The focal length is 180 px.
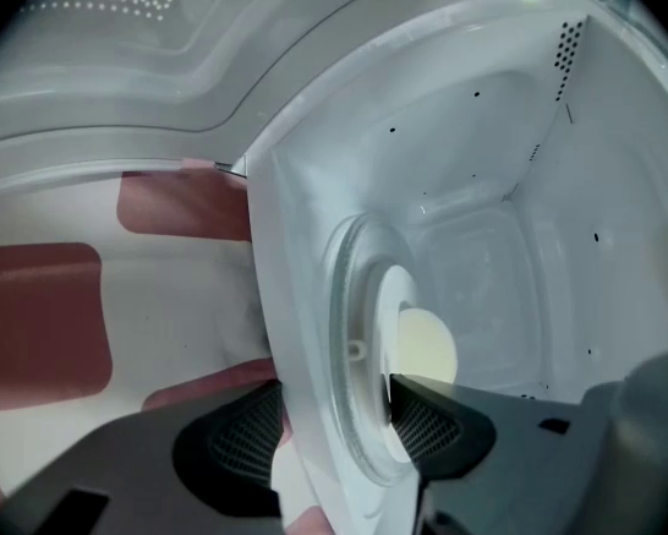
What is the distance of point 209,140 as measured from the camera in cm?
7.4

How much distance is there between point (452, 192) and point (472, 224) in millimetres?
65

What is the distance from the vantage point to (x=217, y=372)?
3.04 inches

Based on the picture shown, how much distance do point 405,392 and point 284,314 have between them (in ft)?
0.218

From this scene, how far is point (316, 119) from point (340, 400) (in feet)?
0.467

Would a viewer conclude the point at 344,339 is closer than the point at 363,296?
Yes

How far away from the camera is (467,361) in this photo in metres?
0.228

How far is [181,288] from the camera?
77 mm

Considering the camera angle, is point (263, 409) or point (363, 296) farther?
point (363, 296)

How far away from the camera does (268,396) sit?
6.6 cm

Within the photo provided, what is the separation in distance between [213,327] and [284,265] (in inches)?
2.06

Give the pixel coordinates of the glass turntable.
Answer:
(348, 334)

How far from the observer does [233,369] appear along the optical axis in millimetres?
84

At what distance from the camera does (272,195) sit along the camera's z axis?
0.289 ft

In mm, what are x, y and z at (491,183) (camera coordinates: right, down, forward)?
(193, -110, 182)

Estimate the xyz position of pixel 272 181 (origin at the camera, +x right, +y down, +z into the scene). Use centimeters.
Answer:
(-3.1, -4.4, 8.9)

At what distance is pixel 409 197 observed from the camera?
21.6 centimetres

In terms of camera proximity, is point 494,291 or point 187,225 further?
point 494,291

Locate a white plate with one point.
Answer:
(390, 296)
